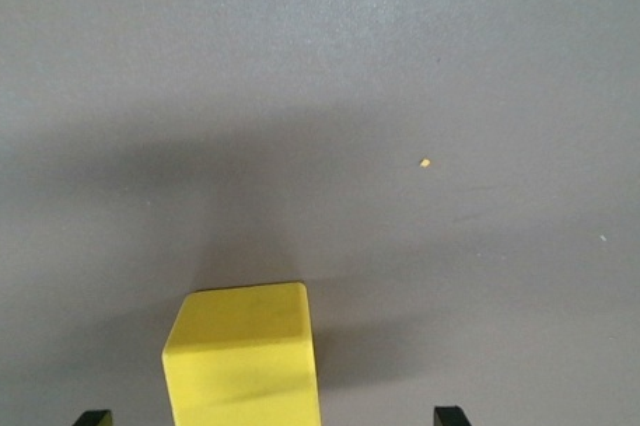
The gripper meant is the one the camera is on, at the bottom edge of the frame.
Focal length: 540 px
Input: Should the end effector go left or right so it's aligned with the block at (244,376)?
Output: Left, as far as I can tell.
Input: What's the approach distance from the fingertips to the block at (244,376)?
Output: Roughly 2.3 cm.
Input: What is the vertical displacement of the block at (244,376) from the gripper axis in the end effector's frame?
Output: Moving 0.4 cm up aligns it.
